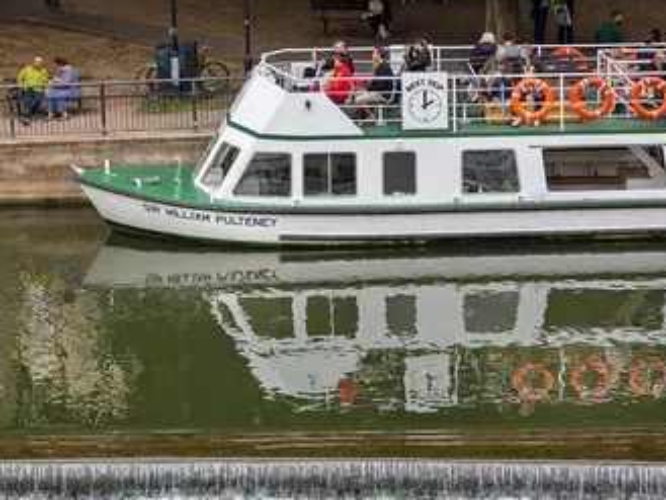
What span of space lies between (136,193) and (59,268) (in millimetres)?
2049

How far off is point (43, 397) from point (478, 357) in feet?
20.9

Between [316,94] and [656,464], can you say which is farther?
[316,94]

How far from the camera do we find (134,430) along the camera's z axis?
30.4m

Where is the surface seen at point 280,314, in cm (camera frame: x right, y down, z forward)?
(-83, 102, 3684)

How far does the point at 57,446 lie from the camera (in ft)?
97.0

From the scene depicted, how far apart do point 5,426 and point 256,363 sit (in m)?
4.58

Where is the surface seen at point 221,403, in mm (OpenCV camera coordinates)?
(-1521, 2102, 31875)

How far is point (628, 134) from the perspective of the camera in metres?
40.2

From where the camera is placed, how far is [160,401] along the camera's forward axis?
31.9 meters

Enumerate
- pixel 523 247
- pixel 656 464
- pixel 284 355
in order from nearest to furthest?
pixel 656 464 < pixel 284 355 < pixel 523 247

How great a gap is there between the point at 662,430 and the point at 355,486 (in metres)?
4.30

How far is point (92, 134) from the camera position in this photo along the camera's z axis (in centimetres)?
4480

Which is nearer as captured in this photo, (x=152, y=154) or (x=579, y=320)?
(x=579, y=320)

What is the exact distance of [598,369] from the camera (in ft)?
109

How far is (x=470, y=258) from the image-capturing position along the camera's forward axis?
40.1 metres

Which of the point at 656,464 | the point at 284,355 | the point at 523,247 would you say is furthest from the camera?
the point at 523,247

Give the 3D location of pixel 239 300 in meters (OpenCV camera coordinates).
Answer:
(-1.51, 0.82, 37.77)

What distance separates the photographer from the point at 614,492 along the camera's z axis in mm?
27761

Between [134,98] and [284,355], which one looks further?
[134,98]

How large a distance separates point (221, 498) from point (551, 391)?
583 cm

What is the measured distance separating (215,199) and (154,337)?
18.4 feet

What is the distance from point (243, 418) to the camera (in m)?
31.1
